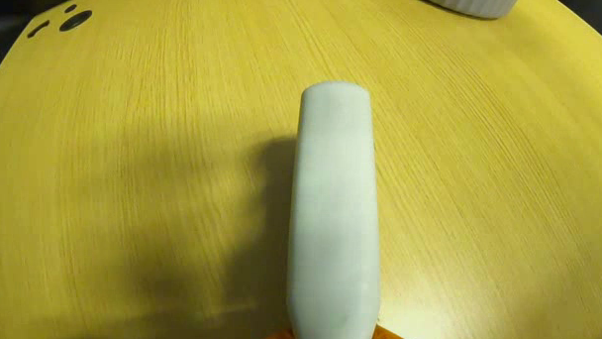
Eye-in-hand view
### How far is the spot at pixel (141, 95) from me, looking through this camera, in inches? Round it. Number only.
8

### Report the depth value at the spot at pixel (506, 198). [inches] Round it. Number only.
7

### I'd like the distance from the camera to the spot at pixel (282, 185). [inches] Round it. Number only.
8

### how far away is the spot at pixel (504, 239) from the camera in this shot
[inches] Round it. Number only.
7

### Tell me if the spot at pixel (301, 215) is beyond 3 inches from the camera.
yep

